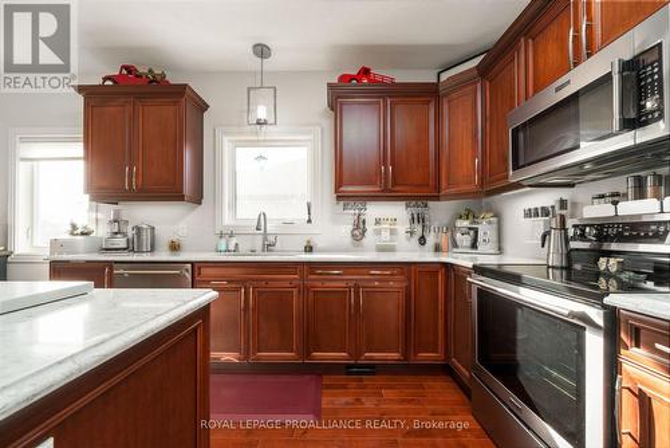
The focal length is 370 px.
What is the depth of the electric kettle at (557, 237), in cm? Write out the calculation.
Opposite edges: (556, 212), (556, 267)
Real span ≈ 28.8 cm
Span in the image = 267 - 212 = 55 px
Distance from the camera = focal length × real span / span in the image = 370 × 28.8 / 55 = 193.7 cm
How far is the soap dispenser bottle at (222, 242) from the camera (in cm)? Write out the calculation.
Opposite edges: (222, 230), (221, 252)
Real span ≈ 19.7 cm
Span in the image = √((222 - 221)² + (252 - 230)²) = 22 px
Distance from the camera = focal length × real span / span in the image = 370 × 19.7 / 22 = 331.3 cm
